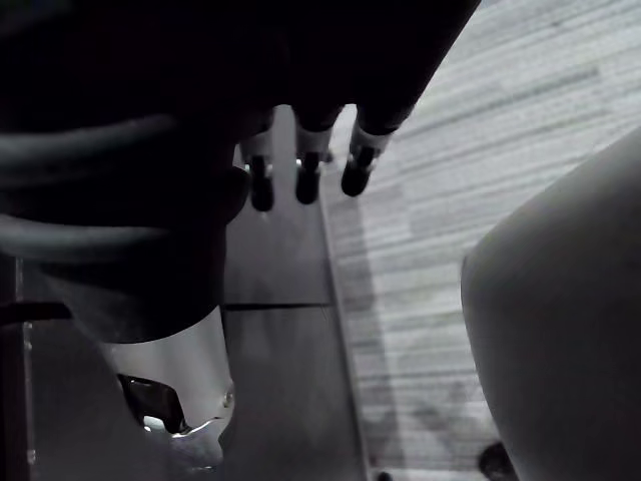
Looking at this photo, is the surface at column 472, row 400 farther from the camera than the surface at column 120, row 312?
yep
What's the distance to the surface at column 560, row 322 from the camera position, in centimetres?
About 14.7 cm from the camera.
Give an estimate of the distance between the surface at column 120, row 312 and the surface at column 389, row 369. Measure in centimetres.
Roughly 57.8 cm in a straight line.
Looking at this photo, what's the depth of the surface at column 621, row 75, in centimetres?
Depth: 47.7 cm.
